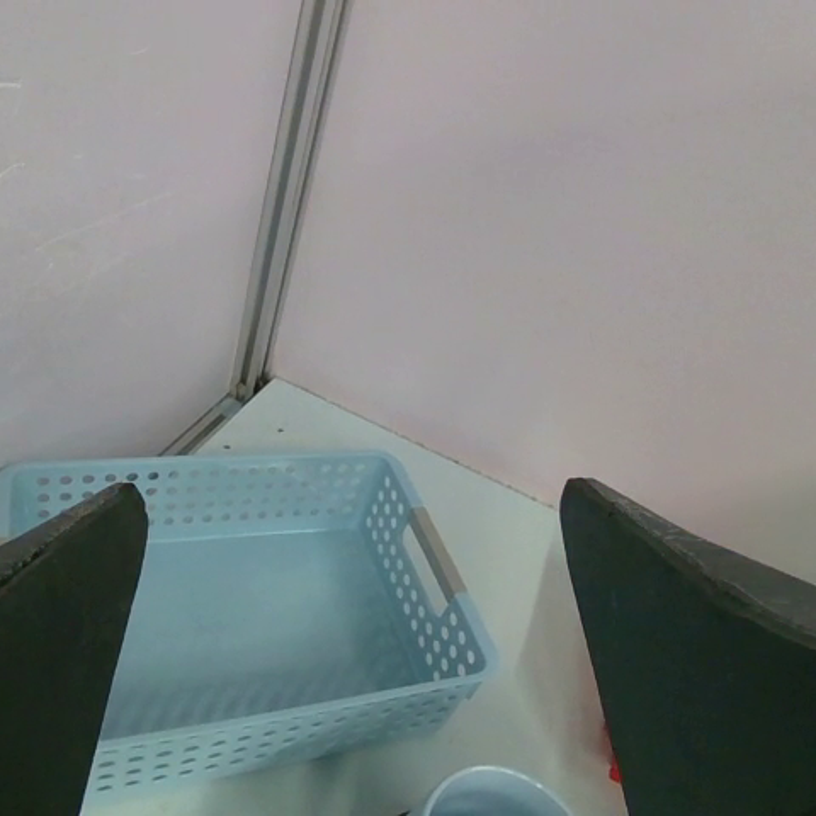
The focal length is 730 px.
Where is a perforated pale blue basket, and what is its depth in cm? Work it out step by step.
Position in the image: (310, 646)
Edges: (215, 458), (279, 764)
Size in pixels = √((279 - 215)² + (764 - 458)²) = 313 px
Real size ≈ 21.8 cm
Distance from the camera = focal length × real size / size in pixels = 730 × 21.8 / 313 = 50.8 cm
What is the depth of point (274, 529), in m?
0.609
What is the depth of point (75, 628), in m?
0.114
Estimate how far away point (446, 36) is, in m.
0.587
